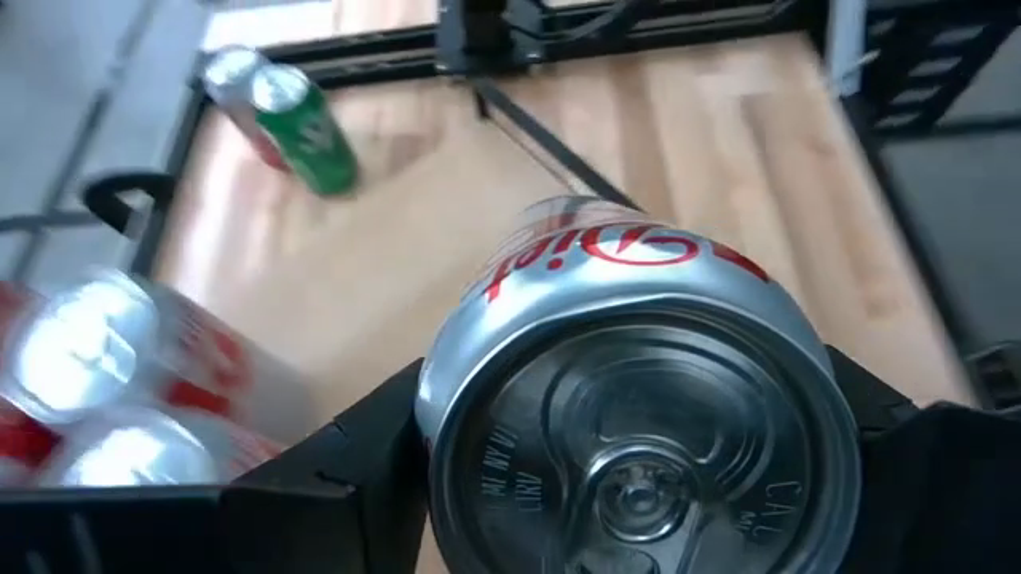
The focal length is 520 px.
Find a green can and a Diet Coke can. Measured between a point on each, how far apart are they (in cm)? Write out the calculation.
Green can: pixel (289, 101), depth: about 45.7 cm
Diet Coke can: pixel (118, 345), depth: about 18.6 cm
Offset in the image plane: about 19.7 cm
Depth offset = 45.7 - 18.6 = 27.1 cm
Distance = sqrt(offset in the image plane^2 + depth offset^2) = sqrt(19.7^2 + 27.1^2) = 33.5 cm
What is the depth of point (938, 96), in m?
0.656
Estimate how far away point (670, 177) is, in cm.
51.9
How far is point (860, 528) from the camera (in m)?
0.075
